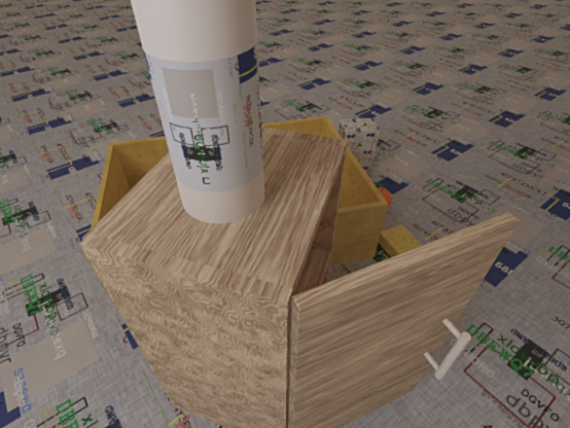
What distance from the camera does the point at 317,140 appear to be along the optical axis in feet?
1.521

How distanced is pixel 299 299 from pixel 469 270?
20.8 cm

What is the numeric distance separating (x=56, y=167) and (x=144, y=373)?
2.697ft

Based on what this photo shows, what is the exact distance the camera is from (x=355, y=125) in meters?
0.995

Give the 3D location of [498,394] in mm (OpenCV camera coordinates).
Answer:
(375, 318, 634)

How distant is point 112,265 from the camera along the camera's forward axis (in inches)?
13.24

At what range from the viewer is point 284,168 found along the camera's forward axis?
0.419 meters

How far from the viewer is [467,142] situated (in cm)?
125.0

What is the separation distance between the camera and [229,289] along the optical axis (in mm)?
297

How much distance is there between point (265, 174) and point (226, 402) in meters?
0.331

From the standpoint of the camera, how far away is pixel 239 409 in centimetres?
50.3

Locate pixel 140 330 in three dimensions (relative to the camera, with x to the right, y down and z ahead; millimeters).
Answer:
(-175, 141, 424)

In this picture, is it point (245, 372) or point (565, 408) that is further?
point (565, 408)

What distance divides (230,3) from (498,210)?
98.8cm

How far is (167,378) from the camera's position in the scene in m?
0.513

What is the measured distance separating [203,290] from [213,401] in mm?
293

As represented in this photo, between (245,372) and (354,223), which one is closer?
(245,372)

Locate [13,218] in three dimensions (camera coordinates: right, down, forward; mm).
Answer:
(-747, 13, 961)

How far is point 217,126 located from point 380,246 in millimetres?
689

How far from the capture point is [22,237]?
0.909 metres
